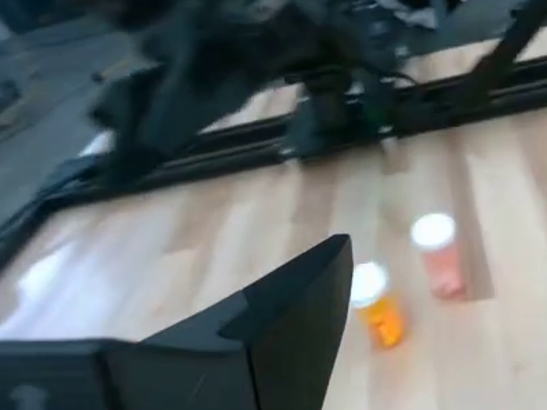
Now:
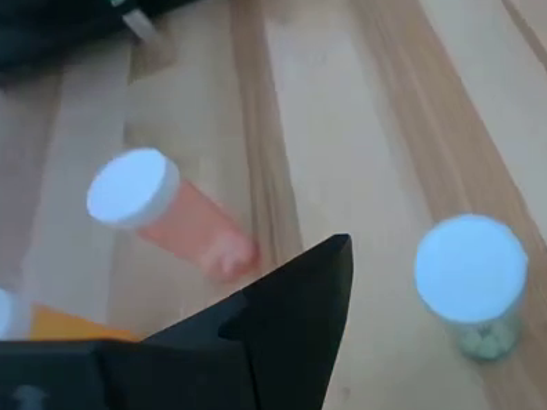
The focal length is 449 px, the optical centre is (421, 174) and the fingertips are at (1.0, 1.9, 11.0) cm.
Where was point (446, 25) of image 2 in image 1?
out of view
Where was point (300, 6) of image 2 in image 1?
[489, 147]
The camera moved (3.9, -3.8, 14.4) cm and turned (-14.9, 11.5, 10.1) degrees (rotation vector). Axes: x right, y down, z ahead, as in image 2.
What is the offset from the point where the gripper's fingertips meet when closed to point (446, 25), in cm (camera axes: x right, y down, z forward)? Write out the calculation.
In image 1: out of view, so can't triangulate
Estimated depth ≈ 23.7 cm
Right of the camera = (x − centre x) × depth ÷ focal length = (446 − 421) × 23.7 ÷ 449 = 1.3 cm
Down from the camera = (y − centre y) × depth ÷ focal length = (25 − 174) × 23.7 ÷ 449 = -7.9 cm
From the fingertips = (right, down, depth) − fingertips = (1.3, -7.9, 23.7) − (1.0, 1.9, 11.0) = (0.3, -9.8, 12.7) cm
Between the fingers? no
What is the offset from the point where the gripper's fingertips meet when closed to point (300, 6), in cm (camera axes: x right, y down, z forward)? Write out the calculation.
In image 1: (489, 147)
Lens distortion: small
With the camera's turn undone = (489, 147) rotated by (14.9, -11.5, -10.1) degrees = (383, 22)
Parallax in x = 383 − 300 = 83 px
Pixels from centre = 383 − 421 = -38 px
Depth = (focal length × move right − pixels from centre × move ahead) ÷ parallax = (449 × 3.9 − (-38) × 14.4) ÷ 83 = (1751.1 − (-547.2)) ÷ 83 = 2298.3 ÷ 83 = 27.7 cm
Right of the camera = (x − centre x) × depth ÷ focal length = (300 − 421) × 27.7 ÷ 449 = -7.5 cm
Down from the camera = (y − centre y) × depth ÷ focal length = (6 − 174) × 27.7 ÷ 449 = -10.4 cm
From the fingertips = (right, down, depth) − fingertips = (-7.5, -10.4, 27.7) − (1.0, 1.9, 11.0) = (-8.5, -12.3, 16.7) cm
Between the fingers? no
